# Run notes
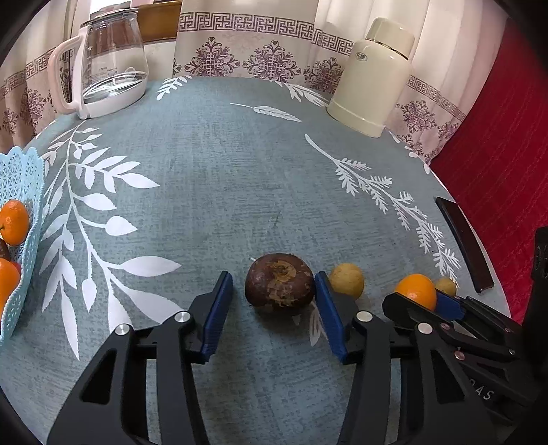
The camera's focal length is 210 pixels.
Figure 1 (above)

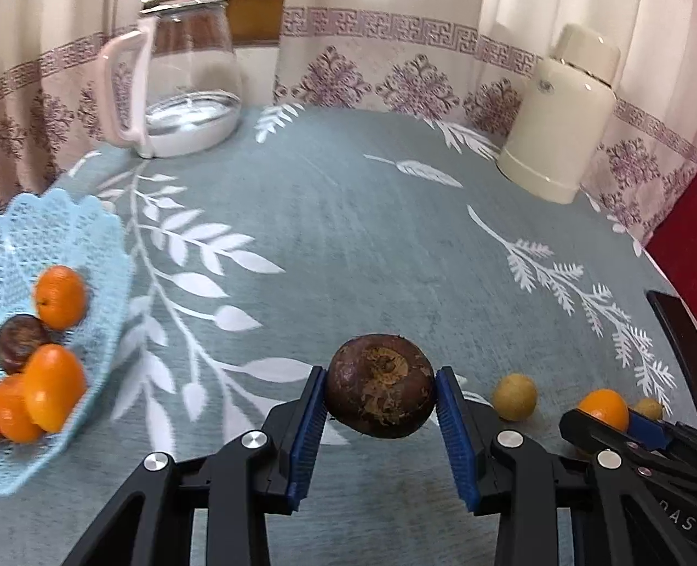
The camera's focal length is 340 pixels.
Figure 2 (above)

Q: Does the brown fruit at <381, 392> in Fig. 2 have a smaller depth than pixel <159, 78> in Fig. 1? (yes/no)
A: yes
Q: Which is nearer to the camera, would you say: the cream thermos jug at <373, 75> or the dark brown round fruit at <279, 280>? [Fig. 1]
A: dark brown round fruit
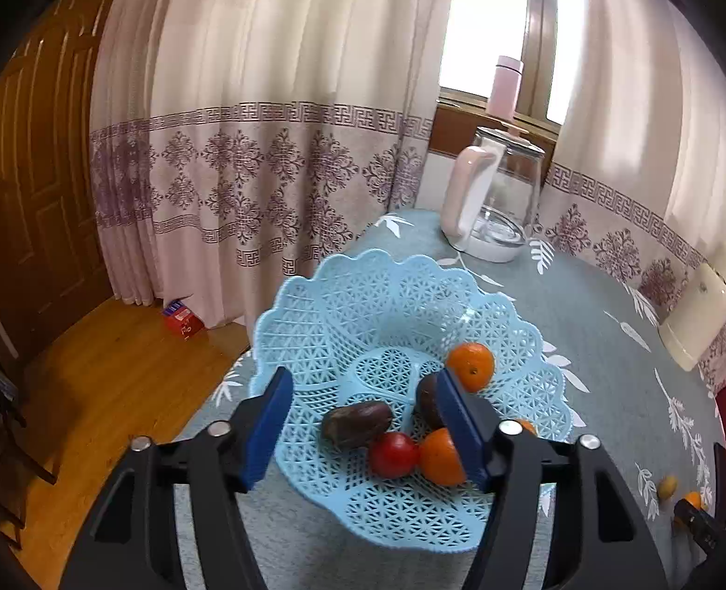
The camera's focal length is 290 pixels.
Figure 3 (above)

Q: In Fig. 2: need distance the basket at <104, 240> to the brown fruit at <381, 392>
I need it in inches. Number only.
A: 7.5
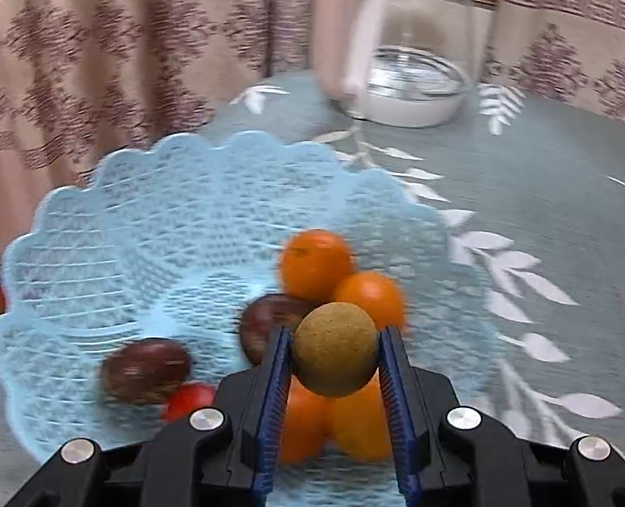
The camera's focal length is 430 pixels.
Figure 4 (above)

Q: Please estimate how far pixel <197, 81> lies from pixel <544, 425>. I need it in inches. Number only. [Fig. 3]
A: 42.4
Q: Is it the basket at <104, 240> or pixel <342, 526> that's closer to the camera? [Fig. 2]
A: pixel <342, 526>
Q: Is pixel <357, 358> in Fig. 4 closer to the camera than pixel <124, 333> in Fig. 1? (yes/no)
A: no
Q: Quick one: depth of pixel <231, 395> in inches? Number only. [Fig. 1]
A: 3.3
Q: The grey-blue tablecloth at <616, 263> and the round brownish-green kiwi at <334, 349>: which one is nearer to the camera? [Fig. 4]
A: round brownish-green kiwi
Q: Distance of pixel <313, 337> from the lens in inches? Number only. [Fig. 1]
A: 4.5
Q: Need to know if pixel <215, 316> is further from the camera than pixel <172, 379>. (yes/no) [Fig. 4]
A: yes
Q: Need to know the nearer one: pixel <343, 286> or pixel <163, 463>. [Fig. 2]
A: pixel <163, 463>
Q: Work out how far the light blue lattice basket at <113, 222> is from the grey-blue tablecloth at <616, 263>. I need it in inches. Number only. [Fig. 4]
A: 13.4
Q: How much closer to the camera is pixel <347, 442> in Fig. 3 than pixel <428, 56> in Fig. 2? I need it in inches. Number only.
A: 13.0
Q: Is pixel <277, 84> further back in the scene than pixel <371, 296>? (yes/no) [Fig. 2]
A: yes
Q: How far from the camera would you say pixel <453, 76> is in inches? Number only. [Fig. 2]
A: 19.0
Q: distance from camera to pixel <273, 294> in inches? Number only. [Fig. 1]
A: 4.1
